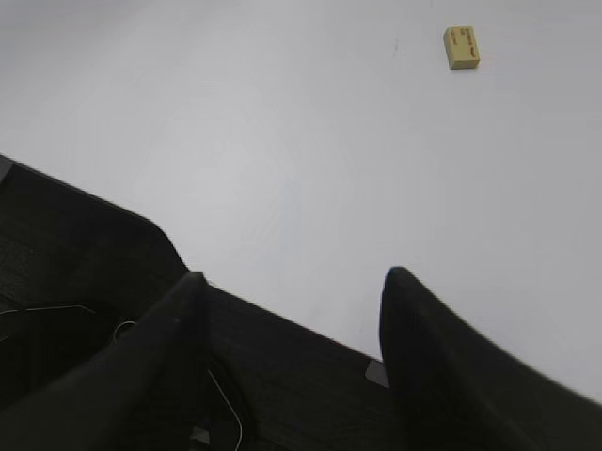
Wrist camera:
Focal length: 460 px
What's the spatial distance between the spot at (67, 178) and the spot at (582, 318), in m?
0.368 m.
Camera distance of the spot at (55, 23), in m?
0.370 m.
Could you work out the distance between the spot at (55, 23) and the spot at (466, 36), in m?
0.326 m.
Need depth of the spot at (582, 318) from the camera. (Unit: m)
0.310 m.
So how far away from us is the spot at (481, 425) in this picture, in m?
0.063 m.
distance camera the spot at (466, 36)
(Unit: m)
0.365 m.
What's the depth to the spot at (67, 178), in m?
0.332 m.
